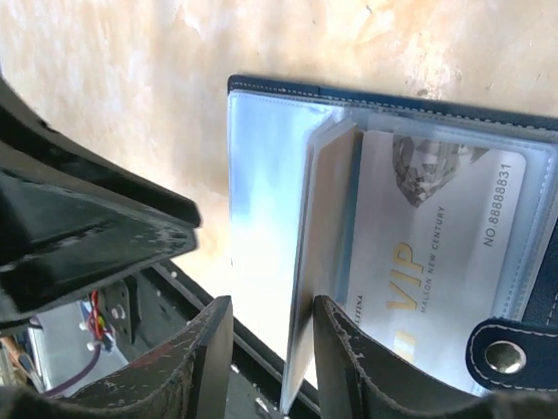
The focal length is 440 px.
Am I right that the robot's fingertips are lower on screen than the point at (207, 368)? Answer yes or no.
No
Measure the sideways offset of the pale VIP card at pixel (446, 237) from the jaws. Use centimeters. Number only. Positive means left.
-5.6
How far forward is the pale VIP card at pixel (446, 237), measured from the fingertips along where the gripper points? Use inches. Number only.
0.4
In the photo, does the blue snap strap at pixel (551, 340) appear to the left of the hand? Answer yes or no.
No
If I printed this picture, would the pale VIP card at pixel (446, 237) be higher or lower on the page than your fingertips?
Higher
